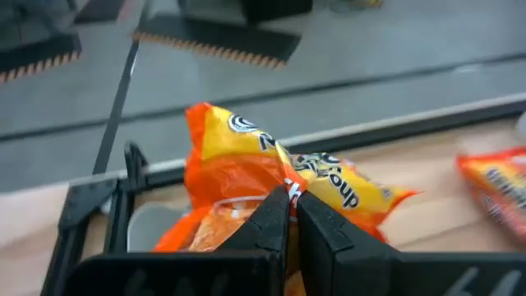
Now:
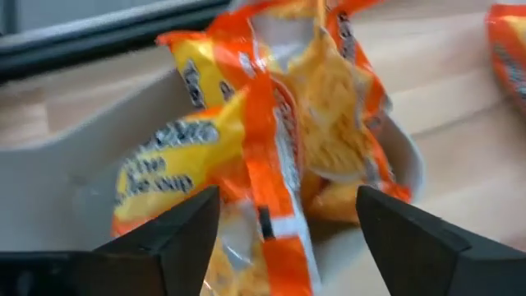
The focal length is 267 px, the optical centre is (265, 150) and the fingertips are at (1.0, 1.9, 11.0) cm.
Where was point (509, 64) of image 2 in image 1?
[481, 193]
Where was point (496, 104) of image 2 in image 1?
[480, 220]
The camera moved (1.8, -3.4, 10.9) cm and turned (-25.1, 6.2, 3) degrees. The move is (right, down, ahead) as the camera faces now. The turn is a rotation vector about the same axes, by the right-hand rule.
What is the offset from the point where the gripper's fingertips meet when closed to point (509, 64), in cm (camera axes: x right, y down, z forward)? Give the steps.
Match in image 1: (481, 193)
Lens distortion: small
With the camera's turn undone = (481, 193) rotated by (25.1, -6.2, -3) degrees = (442, 64)
Disparity in x = 442 - 509 = -67 px
Pixels from centre = 442 - 265 = 177 px
Depth = (focal length * move right - pixels from centre * move ahead) / disparity = (267 * 1.8 - 177 * 10.9) / (-67) = (480.6 - 1929.3) / (-67) = -1448.7 / (-67) = 21.6 cm
Right of the camera: about 20.0 cm
Down from the camera: about -7.0 cm
From the fingertips = (right, down, depth) - fingertips = (20.0, -7.0, 21.6) - (1.0, 1.9, 11.0) = (19.0, -8.9, 10.6) cm
Would closing now pinch that exact spot? no
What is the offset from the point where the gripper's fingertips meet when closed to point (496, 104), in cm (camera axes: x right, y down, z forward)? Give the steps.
Match in image 1: (480, 220)
Lens distortion: small
With the camera's turn undone = (480, 220) rotated by (25.1, -6.2, -3) degrees = (435, 90)
Disparity in x = 435 - 496 = -61 px
Pixels from centre = 435 - 265 = 170 px
Depth = (focal length * move right - pixels from centre * move ahead) / disparity = (267 * 1.8 - 170 * 10.9) / (-61) = (480.6 - 1853) / (-61) = -1372.4 / (-61) = 22.5 cm
Right of the camera: about 19.8 cm
Down from the camera: about -3.9 cm
From the fingertips = (right, down, depth) - fingertips = (19.8, -3.9, 22.5) - (1.0, 1.9, 11.0) = (18.8, -5.8, 11.5) cm
Would closing now pinch that exact spot? no
